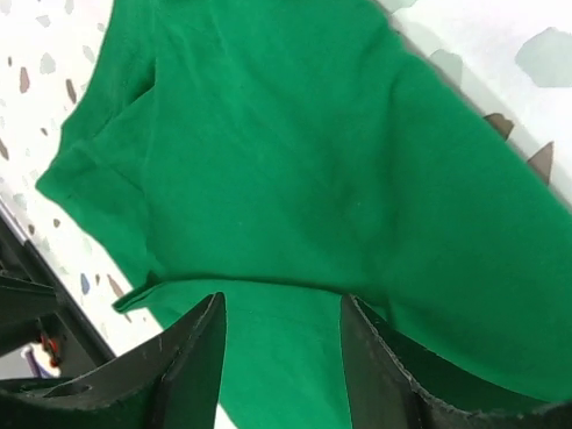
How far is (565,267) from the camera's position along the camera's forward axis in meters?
0.12

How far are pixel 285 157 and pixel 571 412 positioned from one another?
0.476 ft

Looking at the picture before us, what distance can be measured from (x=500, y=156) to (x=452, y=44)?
1.44 inches

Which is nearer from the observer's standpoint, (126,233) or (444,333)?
(444,333)

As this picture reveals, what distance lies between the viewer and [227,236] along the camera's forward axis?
20.5cm

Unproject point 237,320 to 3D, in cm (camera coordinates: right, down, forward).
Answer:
(-2.4, 5.2, 22.4)

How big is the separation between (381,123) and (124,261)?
0.610 feet

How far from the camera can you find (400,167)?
0.472 ft

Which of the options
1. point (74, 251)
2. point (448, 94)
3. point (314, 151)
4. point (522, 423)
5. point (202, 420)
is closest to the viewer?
point (522, 423)

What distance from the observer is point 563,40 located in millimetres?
120

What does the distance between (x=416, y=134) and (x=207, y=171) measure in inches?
3.79

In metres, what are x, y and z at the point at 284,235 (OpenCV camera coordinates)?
(-0.001, 0.009, 0.187)

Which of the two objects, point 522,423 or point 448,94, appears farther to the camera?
point 448,94

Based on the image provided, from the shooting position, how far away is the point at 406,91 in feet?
0.45

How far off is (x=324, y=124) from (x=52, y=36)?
7.63 inches

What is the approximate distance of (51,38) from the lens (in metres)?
0.27

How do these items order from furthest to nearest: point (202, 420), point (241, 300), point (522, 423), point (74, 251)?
1. point (74, 251)
2. point (241, 300)
3. point (202, 420)
4. point (522, 423)

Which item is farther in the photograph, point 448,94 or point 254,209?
point 254,209

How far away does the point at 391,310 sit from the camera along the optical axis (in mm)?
158

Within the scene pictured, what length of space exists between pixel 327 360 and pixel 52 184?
0.610 ft

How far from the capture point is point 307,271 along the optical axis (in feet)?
0.61

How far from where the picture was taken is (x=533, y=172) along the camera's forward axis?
12.4cm

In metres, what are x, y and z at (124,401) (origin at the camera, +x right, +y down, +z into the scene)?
(-0.022, 0.025, 0.059)
